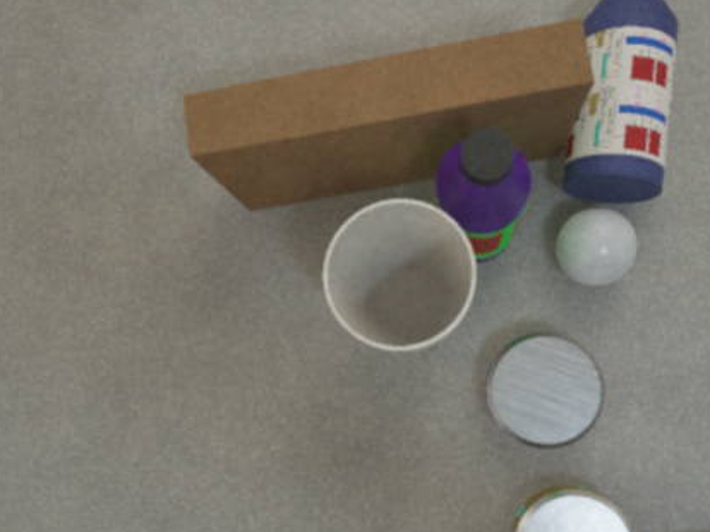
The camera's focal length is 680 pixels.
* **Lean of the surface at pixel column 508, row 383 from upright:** 90 deg
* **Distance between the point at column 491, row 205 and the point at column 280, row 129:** 14.1 centimetres
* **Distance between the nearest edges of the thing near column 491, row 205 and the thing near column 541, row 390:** 6.6 centimetres
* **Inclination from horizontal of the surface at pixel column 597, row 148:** 31 deg
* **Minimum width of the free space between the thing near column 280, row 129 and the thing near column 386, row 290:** 5.4 centimetres
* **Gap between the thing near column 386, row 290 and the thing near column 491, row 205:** 0.7 centimetres
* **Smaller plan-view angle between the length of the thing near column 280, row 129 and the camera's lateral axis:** 8 deg
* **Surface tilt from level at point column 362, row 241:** 86 deg
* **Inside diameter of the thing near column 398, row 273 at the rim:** 8.6 centimetres
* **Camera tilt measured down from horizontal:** 77 deg
